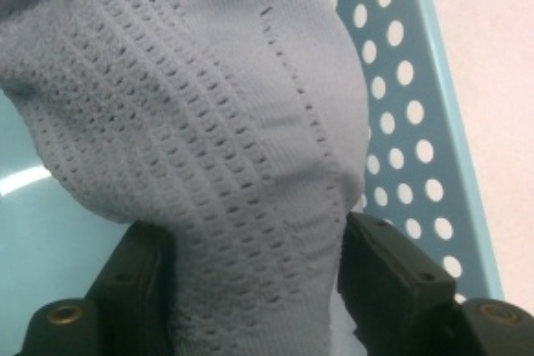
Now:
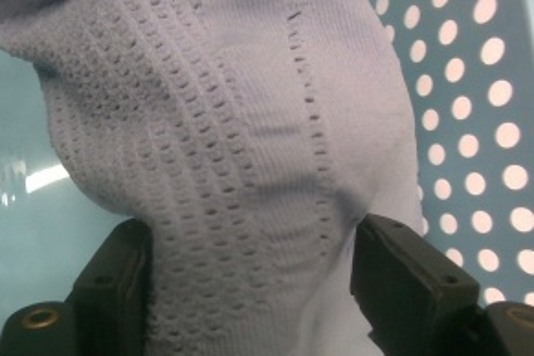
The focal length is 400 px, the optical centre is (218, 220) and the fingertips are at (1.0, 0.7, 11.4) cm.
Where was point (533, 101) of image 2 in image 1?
[437, 112]
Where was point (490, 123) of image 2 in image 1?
[405, 126]
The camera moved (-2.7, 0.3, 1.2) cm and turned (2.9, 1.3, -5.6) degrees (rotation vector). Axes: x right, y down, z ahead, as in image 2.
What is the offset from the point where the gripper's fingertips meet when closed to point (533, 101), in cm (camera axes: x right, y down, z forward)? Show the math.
In image 1: (437, 112)
Lens distortion: small
With the camera's turn undone = (437, 112) rotated by (-2.9, -1.3, 5.6) degrees = (431, 155)
Parallax in x = 431 − 533 = -102 px
Pixels from centre = 431 − 218 = 213 px
Depth = (focal length × move right − pixels from centre × move ahead) / parallax = (400 × (-2.7) − 213 × 1.2) / (-102) = (-1080 − 255.6) / (-102) = -1335.6 / (-102) = 13.1 cm
Right of the camera = (x − centre x) × depth / focal length = (533 − 218) × 13.1 / 400 = 10.3 cm
Down from the camera = (y − centre y) × depth / focal length = (101 − 220) × 13.1 / 400 = -3.9 cm
Offset = (right, down, depth) − fingertips = (10.3, -3.9, 13.1) − (1.0, 0.7, 11.4) = (9.3, -4.6, 1.7) cm
Is that point where the fingertips would close? no
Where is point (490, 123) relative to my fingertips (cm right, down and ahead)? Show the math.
In image 1: (405, 126)
Lens distortion: small
With the camera's turn undone = (405, 126) rotated by (-2.9, -1.3, 5.6) degrees = (399, 166)
Parallax in x = 399 − 490 = -91 px
Pixels from centre = 399 − 218 = 181 px
Depth = (focal length × move right − pixels from centre × move ahead) / parallax = (400 × (-2.7) − 181 × 1.2) / (-91) = (-1080 − 217.2) / (-91) = -1297.2 / (-91) = 14.3 cm
Right of the camera = (x − centre x) × depth / focal length = (490 − 218) × 14.3 / 400 = 9.7 cm
Down from the camera = (y − centre y) × depth / focal length = (123 − 220) × 14.3 / 400 = -3.5 cm
Offset = (right, down, depth) − fingertips = (9.7, -3.5, 14.3) − (1.0, 0.7, 11.4) = (8.7, -4.2, 2.9) cm
Is that point where the fingertips would close? no
